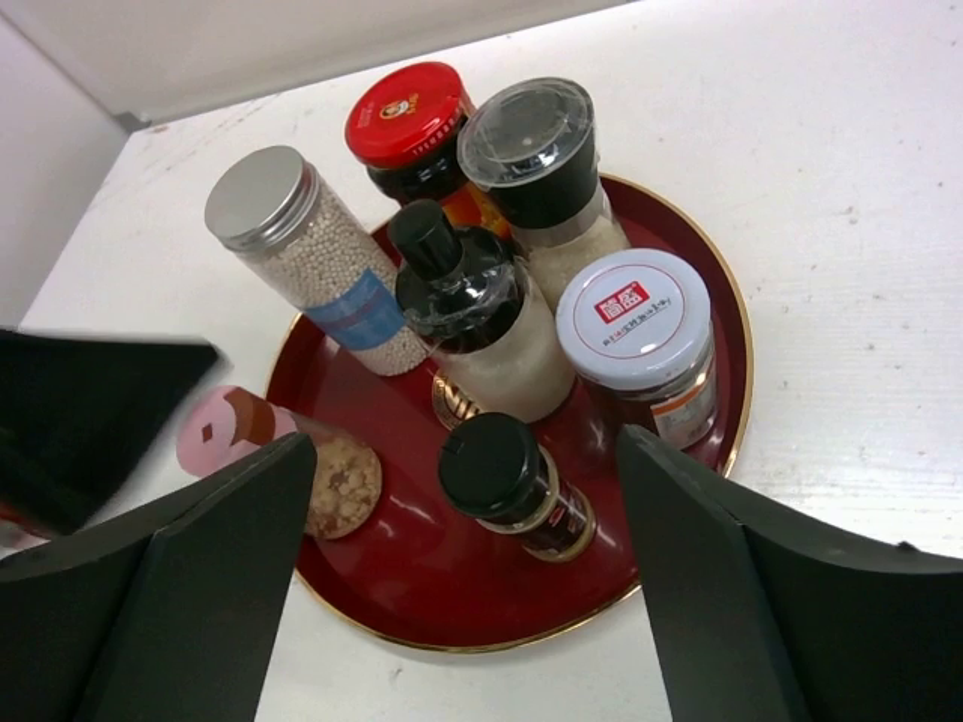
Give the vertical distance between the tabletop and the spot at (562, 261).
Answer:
6.7 cm
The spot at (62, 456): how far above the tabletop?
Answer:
19.2 cm
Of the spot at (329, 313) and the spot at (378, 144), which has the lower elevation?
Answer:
The spot at (329, 313)
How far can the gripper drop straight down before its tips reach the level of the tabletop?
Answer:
17.6 cm
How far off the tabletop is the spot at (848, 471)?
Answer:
0.0 cm
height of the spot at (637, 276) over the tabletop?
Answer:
9.9 cm
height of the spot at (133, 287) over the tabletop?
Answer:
0.0 cm
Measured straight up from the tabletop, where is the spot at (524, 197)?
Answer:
12.2 cm
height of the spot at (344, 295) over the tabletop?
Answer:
9.1 cm
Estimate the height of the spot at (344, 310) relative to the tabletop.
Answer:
8.2 cm
